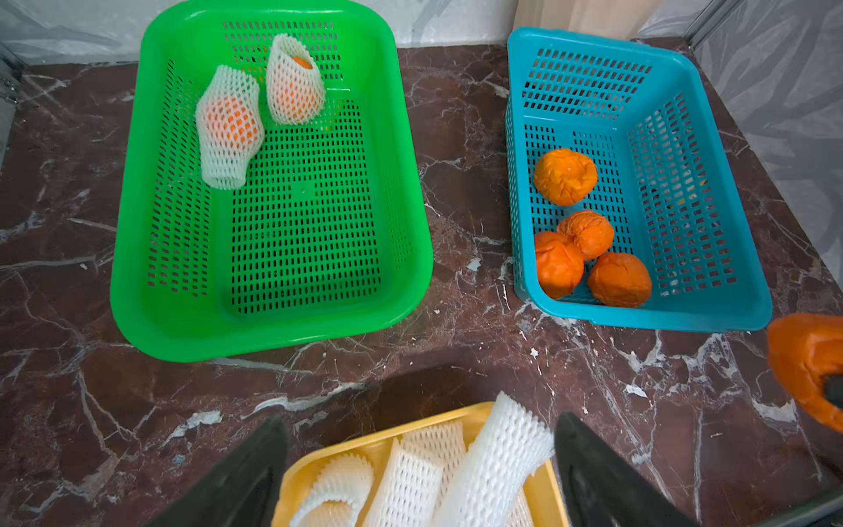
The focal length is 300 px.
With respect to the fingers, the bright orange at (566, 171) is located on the right.
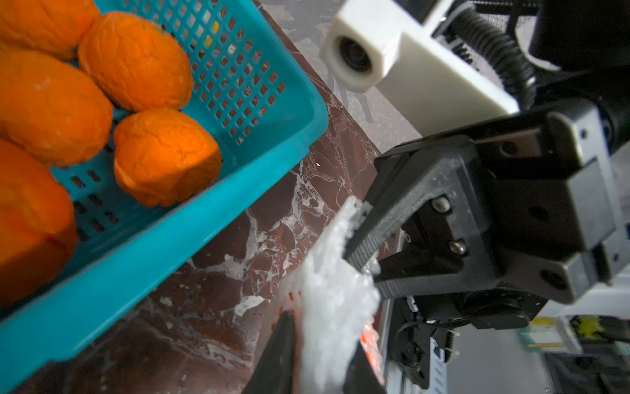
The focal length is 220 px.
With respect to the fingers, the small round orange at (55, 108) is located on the left.
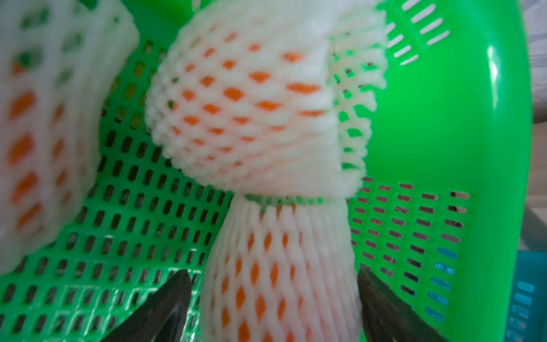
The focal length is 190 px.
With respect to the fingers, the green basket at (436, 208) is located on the right.
